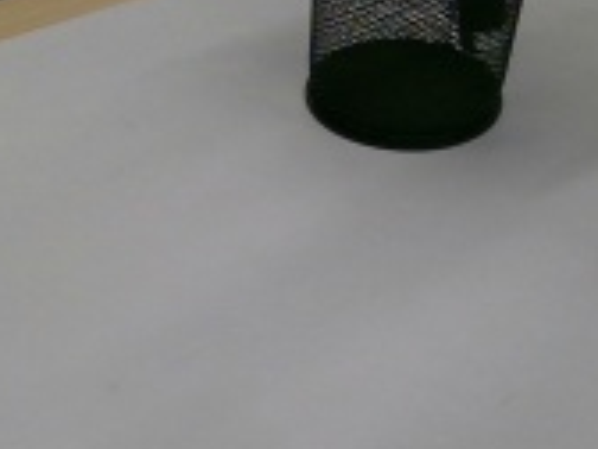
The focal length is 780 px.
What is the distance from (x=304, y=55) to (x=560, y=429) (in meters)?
0.223

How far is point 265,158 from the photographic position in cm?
30.8

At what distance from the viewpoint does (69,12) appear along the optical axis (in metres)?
0.449

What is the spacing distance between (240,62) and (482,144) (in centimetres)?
12.1

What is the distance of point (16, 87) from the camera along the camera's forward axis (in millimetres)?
350

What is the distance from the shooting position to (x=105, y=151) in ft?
1.020

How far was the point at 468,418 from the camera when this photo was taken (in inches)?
8.41

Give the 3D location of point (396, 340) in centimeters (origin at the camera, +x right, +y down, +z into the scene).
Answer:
(2.9, 3.5, 23.5)

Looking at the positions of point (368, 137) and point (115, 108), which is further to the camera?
point (115, 108)

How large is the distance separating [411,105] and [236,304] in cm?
11.2

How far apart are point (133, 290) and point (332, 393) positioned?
0.076m

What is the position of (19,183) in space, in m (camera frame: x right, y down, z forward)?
(-0.108, -0.016, 0.294)

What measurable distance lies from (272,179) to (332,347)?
8.6 centimetres

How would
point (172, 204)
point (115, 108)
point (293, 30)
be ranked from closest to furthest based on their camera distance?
point (172, 204) → point (115, 108) → point (293, 30)

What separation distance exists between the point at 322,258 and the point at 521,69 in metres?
0.159

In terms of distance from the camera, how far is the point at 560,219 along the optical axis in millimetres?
282

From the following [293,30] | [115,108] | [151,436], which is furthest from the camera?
[293,30]

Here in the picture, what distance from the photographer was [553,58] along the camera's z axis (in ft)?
1.227

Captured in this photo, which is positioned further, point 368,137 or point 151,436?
point 368,137

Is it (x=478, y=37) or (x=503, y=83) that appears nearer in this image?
(x=478, y=37)

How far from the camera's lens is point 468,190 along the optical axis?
11.60 inches

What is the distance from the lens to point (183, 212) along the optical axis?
0.282 meters

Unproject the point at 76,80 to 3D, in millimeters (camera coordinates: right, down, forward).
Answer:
(-102, -66, 354)
